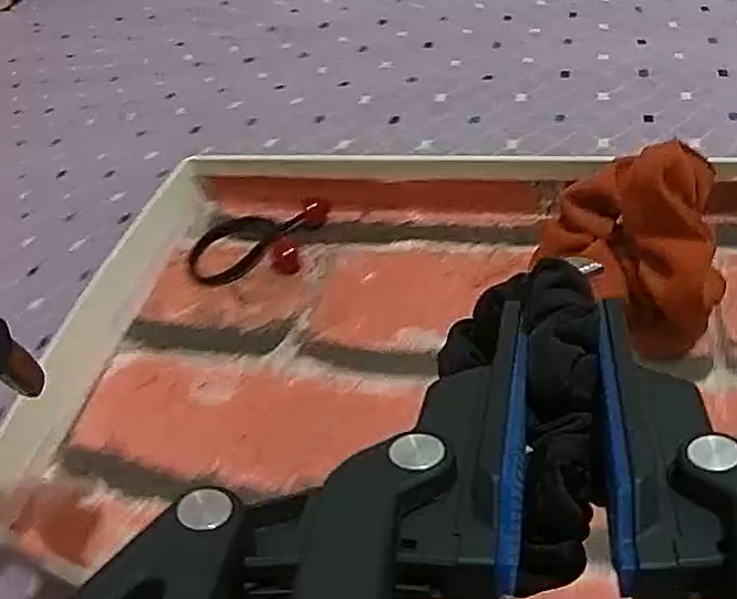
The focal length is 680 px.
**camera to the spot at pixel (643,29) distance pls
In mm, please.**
445 mm

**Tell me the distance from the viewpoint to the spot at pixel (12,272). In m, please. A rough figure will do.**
0.41 m

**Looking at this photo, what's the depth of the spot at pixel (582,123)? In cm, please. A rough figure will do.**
38 cm

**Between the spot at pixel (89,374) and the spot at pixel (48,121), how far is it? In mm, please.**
356 mm

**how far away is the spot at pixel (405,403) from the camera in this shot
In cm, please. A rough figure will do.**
28 cm

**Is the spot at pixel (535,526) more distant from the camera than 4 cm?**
yes

